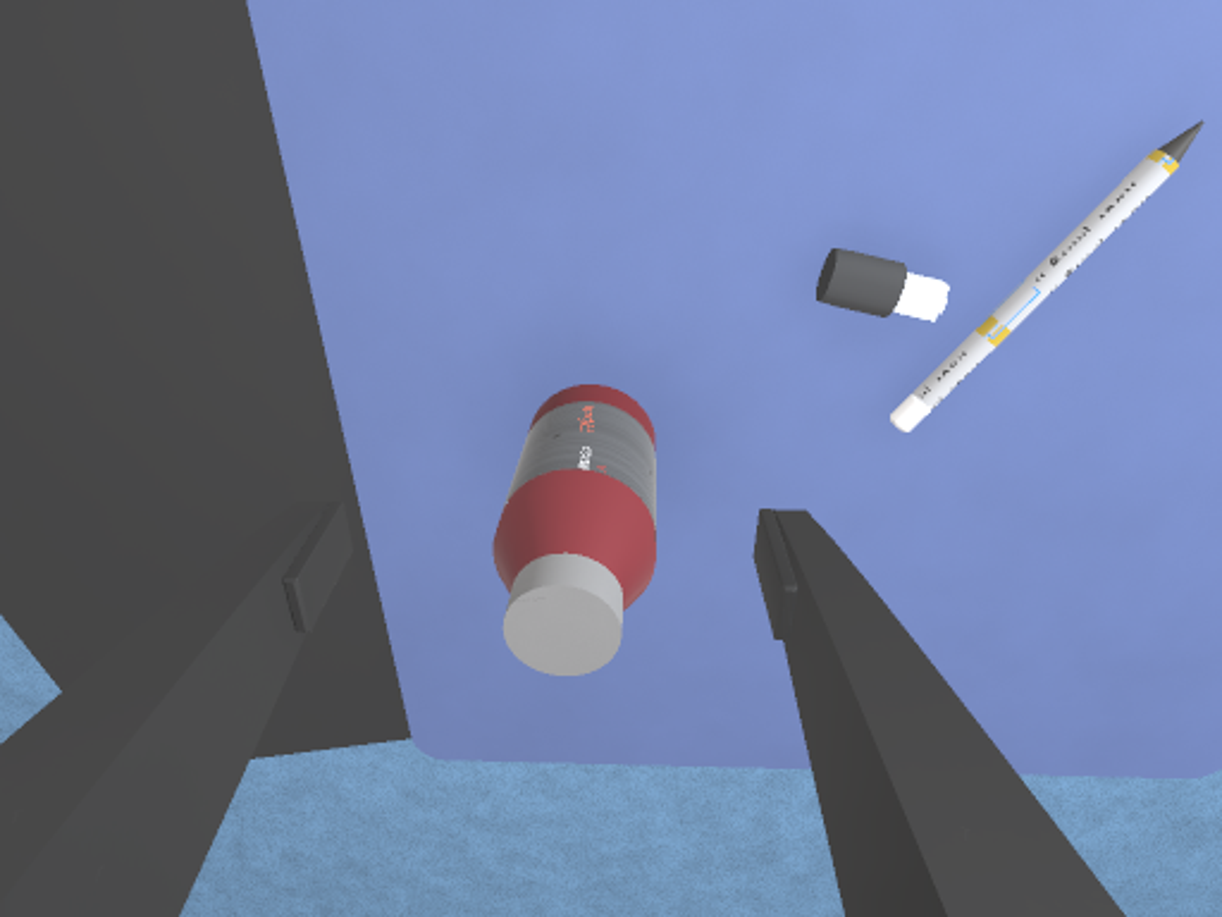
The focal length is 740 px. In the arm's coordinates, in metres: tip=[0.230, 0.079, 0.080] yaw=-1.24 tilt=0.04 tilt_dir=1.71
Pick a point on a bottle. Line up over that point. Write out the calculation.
Bottle: at (578, 528)
Where the gripper would land: (604, 283)
Error right in the picture ≈ -0.002 m
Error up in the picture ≈ -0.043 m
Picture right, in the arm's axes = (cos(yaw), sin(yaw)) = (cos(-1.24), sin(-1.24)) = (0.325, -0.946)
Picture up, in the arm's axes = (-sin(yaw), cos(yaw)) = (0.946, 0.325)
Move = error right × picture right + error up × picture up = -0.002 × (0.325, -0.946) + (-0.043) × (0.946, 0.325) = (-0.041, -0.012) m
Target = tip + move = (0.230, 0.079) + (-0.041, -0.012) = (0.189, 0.067) m
Length of the move = √((-0.041)² + (-0.012)²) = 0.043 m
Lined up before the move (within 0.02 m)? 0.043 ≥ 0.02, so no
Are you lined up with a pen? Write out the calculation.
Pen: at (1044, 278)
Where the gripper would land: (604, 283)
Error right in the picture ≈ 0.138 m
Error up in the picture ≈ 0.008 m
Picture right, in the arm's axes = (cos(yaw), sin(yaw)) = (cos(-1.24), sin(-1.24)) = (0.325, -0.946)
Picture up, in the arm's axes = (-sin(yaw), cos(yaw)) = (0.946, 0.325)
Move = error right × picture right + error up × picture up = 0.138 × (0.325, -0.946) + 0.008 × (0.946, 0.325) = (0.052, -0.128) m
Target = tip + move = (0.230, 0.079) + (0.052, -0.128) = (0.282, -0.049) m
Length of the move = √(0.052² + (-0.128)²) = 0.138 m
Lined up (within 0.02 m)? 0.138 ≥ 0.02, so no
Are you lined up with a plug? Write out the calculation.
Plug: at (879, 287)
Where the gripper would land: (604, 283)
Error right in the picture ≈ 0.085 m
Error up in the picture ≈ 0.006 m
Picture right, in the arm's axes = (cos(yaw), sin(yaw)) = (cos(-1.24), sin(-1.24)) = (0.325, -0.946)
Picture up, in the arm's axes = (-sin(yaw), cos(yaw)) = (0.946, 0.325)
Move = error right × picture right + error up × picture up = 0.085 × (0.325, -0.946) + 0.006 × (0.946, 0.325) = (0.033, -0.078) m
Target = tip + move = (0.230, 0.079) + (0.033, -0.078) = (0.263, 0.001) m
Length of the move = √(0.033² + (-0.078)²) = 0.085 m
Lined up (within 0.02 m)? 0.085 ≥ 0.02, so no
